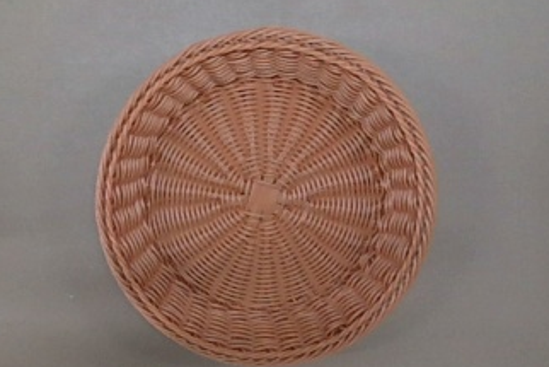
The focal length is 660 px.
Not the length, the width: how wide is the basket at (x=268, y=192)? (Unit: metres) Answer in JSON.
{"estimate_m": 0.292}

From where this photo was taken, how far away is the basket at (x=268, y=192)? (Unit: metres) Answer in JSON.
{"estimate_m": 0.610}

